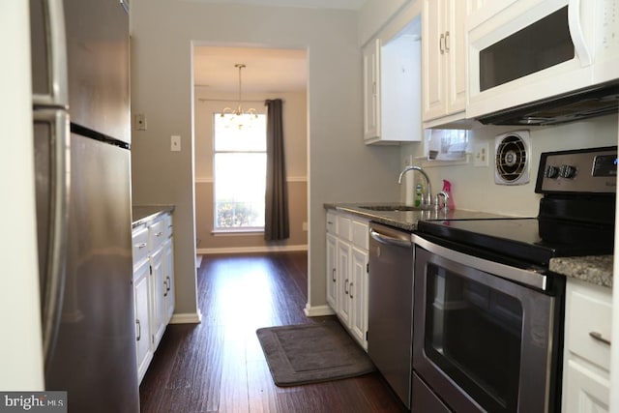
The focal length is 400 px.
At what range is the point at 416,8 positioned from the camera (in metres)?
2.21

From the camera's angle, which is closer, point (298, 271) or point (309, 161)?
point (309, 161)

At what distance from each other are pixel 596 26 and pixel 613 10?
5 centimetres

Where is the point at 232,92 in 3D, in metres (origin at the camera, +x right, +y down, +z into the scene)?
(-1.12, -1.66, 5.73)

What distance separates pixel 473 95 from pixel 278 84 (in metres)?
4.08

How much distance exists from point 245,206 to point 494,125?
4.59 metres

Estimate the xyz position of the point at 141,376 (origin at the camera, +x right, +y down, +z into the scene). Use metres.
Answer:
(-0.80, 0.81, 1.88)

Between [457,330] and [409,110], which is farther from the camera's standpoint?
[409,110]

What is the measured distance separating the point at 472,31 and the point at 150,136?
2.19 metres

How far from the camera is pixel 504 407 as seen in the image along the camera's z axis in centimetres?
109

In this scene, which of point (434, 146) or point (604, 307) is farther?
point (434, 146)

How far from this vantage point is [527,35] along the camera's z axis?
4.29ft

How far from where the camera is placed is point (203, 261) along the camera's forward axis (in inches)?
205

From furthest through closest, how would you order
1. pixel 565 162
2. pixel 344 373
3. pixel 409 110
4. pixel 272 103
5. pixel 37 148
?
pixel 272 103 → pixel 409 110 → pixel 344 373 → pixel 565 162 → pixel 37 148

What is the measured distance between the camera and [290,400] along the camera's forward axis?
6.19 ft

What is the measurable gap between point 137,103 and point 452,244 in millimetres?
2393

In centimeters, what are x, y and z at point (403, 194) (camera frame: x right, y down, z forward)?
(74, -9, 308)

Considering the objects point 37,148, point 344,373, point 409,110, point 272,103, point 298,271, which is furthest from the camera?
point 272,103

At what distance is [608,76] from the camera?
1.00 metres

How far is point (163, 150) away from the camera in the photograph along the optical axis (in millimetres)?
2844

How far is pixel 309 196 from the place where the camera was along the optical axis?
3061 millimetres

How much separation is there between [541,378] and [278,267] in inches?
157

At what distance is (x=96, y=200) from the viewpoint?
0.95 metres
